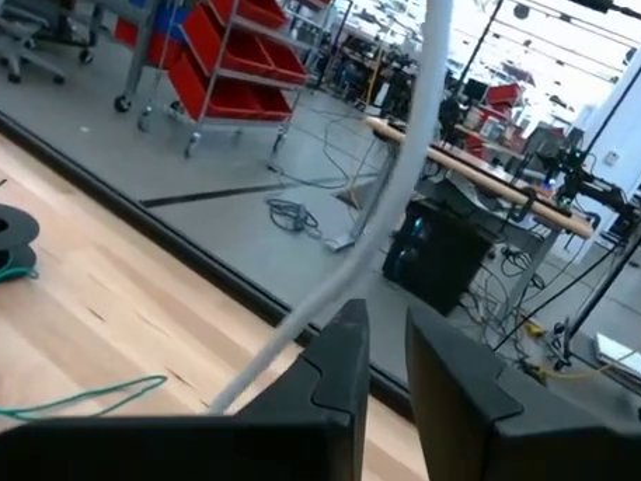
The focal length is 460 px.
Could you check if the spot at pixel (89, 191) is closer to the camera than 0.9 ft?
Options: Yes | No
No
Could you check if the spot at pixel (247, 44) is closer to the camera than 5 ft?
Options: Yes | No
No
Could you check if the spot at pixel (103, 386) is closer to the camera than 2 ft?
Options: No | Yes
Yes
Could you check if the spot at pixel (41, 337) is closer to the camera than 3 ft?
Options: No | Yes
Yes
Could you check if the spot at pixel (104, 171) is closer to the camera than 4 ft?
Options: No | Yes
No
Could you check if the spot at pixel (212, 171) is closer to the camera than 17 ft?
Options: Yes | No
Yes
